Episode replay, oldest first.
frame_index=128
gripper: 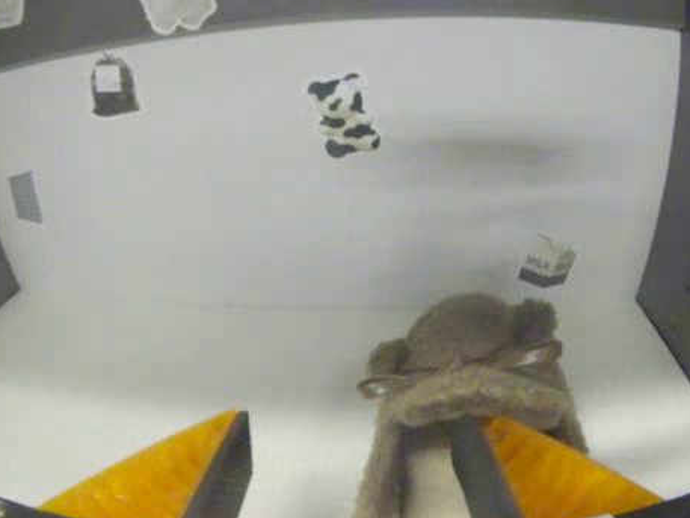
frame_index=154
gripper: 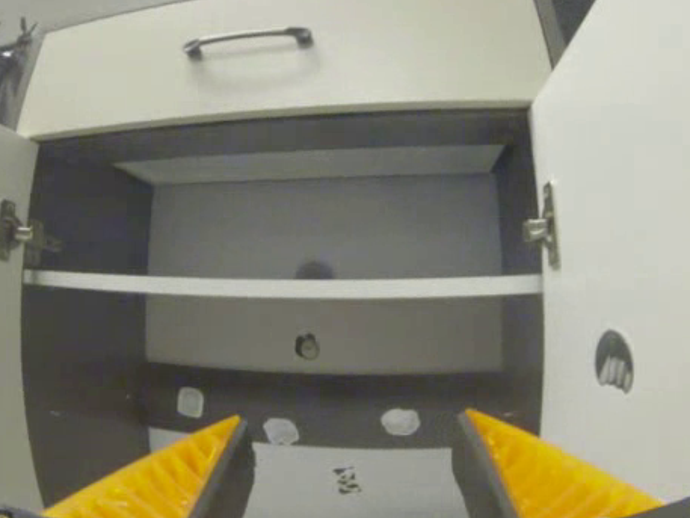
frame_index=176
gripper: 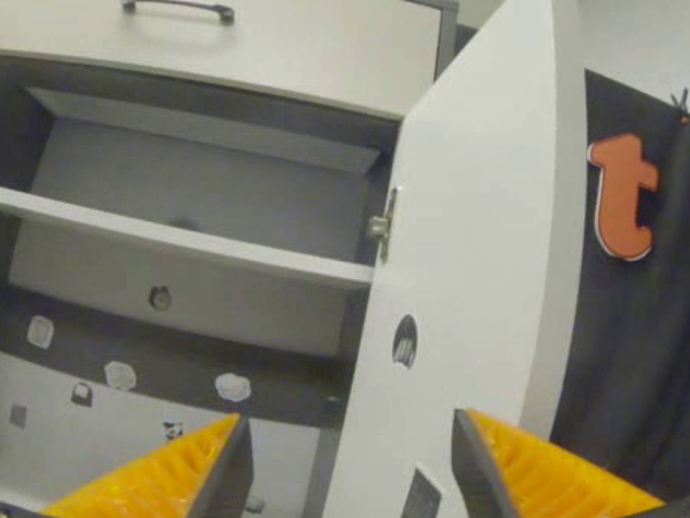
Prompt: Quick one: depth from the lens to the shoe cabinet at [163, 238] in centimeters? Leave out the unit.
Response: 38.4

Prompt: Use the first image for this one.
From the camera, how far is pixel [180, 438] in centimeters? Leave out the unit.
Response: 12.6

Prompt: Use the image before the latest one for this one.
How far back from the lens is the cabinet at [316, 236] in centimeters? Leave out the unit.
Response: 63.2

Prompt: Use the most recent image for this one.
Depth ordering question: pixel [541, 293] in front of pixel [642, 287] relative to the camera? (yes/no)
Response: yes

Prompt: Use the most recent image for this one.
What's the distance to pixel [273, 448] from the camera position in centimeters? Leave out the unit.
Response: 63.7

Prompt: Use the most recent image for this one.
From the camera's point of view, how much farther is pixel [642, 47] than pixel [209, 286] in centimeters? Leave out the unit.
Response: 52.9

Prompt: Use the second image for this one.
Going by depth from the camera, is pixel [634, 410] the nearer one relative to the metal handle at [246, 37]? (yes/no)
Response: yes

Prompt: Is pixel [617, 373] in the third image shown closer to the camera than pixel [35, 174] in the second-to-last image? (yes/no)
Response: no

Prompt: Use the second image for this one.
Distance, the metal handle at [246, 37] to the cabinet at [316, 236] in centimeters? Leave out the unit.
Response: 32.3

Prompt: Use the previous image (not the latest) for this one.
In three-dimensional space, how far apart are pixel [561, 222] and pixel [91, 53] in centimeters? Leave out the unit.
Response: 47.7

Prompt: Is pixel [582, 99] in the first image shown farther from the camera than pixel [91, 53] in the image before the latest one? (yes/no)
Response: no

